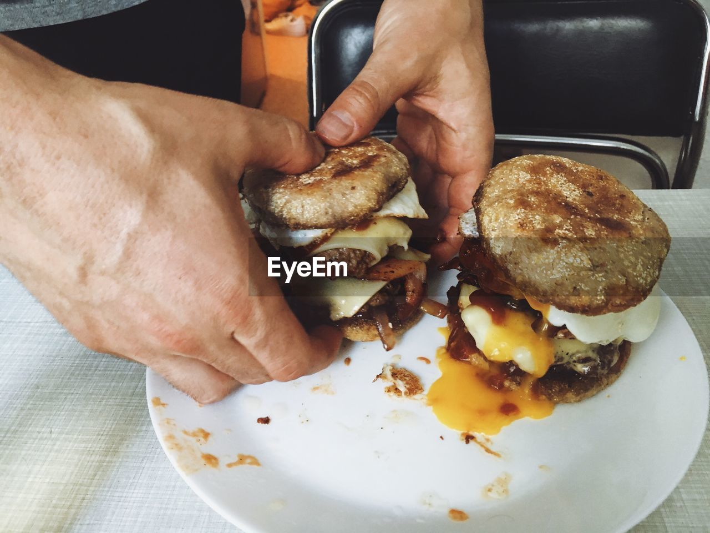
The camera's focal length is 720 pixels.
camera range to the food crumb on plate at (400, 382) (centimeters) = 36
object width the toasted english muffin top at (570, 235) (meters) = 0.09
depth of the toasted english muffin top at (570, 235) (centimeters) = 31
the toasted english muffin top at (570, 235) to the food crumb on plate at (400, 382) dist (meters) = 0.11
